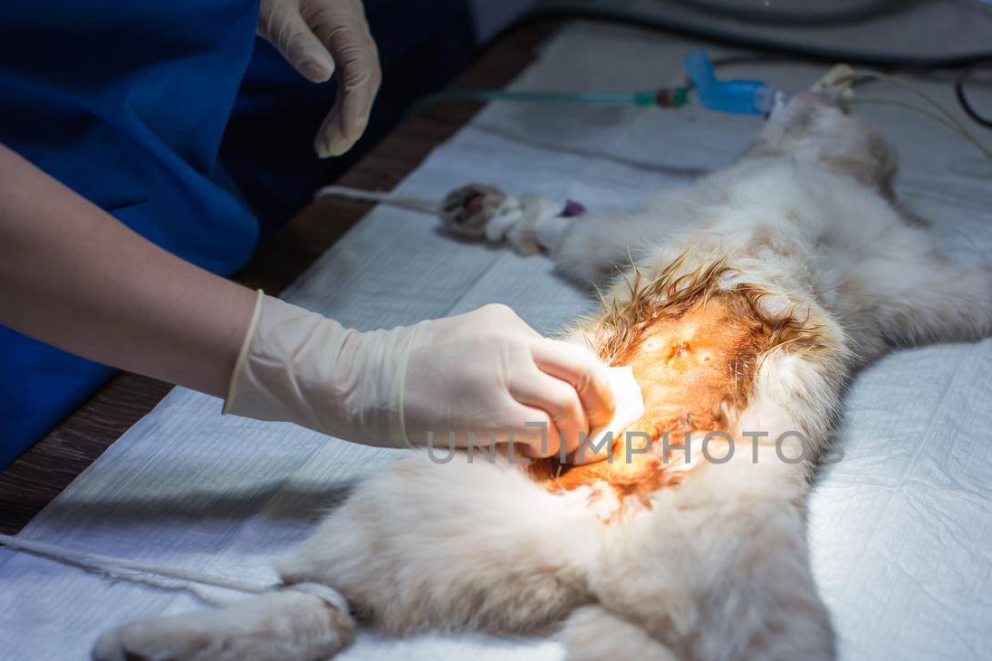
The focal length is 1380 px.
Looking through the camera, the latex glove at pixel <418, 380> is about sixty-six centimetres away.
